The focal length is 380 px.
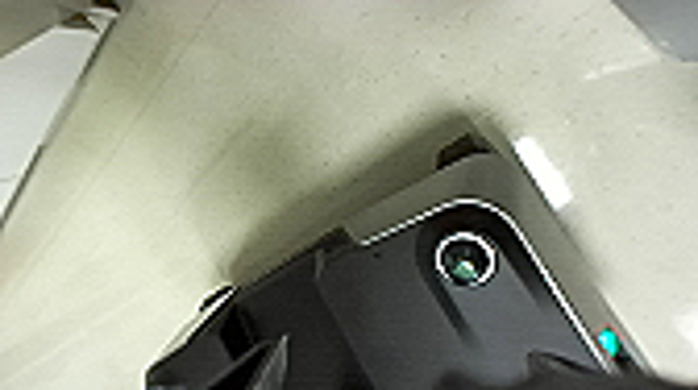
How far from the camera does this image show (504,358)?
364mm

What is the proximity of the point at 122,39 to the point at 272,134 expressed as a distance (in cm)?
39.8

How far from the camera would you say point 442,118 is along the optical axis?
60.8 centimetres

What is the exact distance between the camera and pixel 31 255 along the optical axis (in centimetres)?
111.8

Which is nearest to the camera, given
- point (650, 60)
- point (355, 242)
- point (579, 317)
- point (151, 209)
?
point (579, 317)

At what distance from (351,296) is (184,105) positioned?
0.576m

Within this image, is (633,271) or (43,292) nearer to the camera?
(633,271)

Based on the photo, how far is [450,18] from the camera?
1.862ft

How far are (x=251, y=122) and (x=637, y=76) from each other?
62.1 cm

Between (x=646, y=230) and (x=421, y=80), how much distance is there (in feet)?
1.302

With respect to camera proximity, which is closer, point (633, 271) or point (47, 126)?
point (633, 271)

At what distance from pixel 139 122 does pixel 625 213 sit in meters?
0.932

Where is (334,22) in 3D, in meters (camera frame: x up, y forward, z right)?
(0.290, 0.630, -0.023)

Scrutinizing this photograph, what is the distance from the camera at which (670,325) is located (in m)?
0.560

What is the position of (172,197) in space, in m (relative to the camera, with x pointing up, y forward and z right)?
(-0.005, 0.854, -0.400)

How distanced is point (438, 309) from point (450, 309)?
0.013m

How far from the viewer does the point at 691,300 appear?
54.3 cm

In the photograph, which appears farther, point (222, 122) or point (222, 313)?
point (222, 122)

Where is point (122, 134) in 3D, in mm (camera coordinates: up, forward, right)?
(138, 857, -516)

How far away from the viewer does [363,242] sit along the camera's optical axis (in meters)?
0.408

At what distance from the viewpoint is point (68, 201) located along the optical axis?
988mm

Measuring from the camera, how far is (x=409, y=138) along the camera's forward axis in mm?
634

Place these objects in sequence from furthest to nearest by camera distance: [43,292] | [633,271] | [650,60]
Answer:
[43,292] > [633,271] > [650,60]
